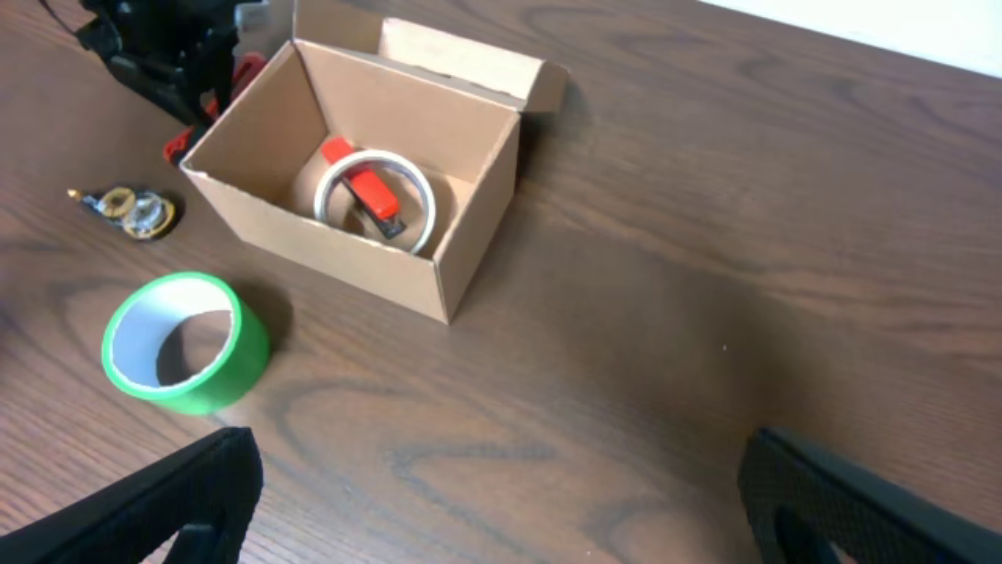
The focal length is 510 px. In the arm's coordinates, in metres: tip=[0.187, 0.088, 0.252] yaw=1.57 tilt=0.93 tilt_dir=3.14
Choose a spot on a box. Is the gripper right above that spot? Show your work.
Box: at (373, 79)
Spot straight below the gripper: (495, 532)
Gap right in the picture ~ -0.097 m
Gap up in the picture ~ 0.309 m
Picture right, in the arm's axes = (cos(yaw), sin(yaw)) = (cos(1.57), sin(1.57)) = (0.001, 1.000)
Picture up, in the arm's axes = (-sin(yaw), cos(yaw)) = (-1.000, 0.001)
Move = gap right * picture right + gap up * picture up = -0.097 * (0.001, 1.000) + 0.309 * (-1.000, 0.001) = (-0.309, -0.097) m
Goal = tip + move = (0.187, 0.088) + (-0.309, -0.097) = (-0.122, -0.009) m
Length of the move = sqrt((-0.309)**2 + (-0.097)**2) = 0.324 m
Lined up (within 0.02 m)? 0.324 >= 0.02, so no
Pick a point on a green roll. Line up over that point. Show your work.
Green roll: at (185, 295)
Spot straight below the gripper: (495, 532)
Gap right in the picture ~ -0.227 m
Gap up in the picture ~ 0.150 m
Picture right, in the arm's axes = (cos(yaw), sin(yaw)) = (cos(1.57), sin(1.57)) = (0.001, 1.000)
Picture up, in the arm's axes = (-sin(yaw), cos(yaw)) = (-1.000, 0.001)
Move = gap right * picture right + gap up * picture up = -0.227 * (0.001, 1.000) + 0.150 * (-1.000, 0.001) = (-0.150, -0.227) m
Goal = tip + move = (0.187, 0.088) + (-0.150, -0.227) = (0.037, -0.139) m
Length of the move = sqrt((-0.150)**2 + (-0.227)**2) = 0.272 m
Lined up to begin with (within 0.02 m)? 0.272 >= 0.02, so no
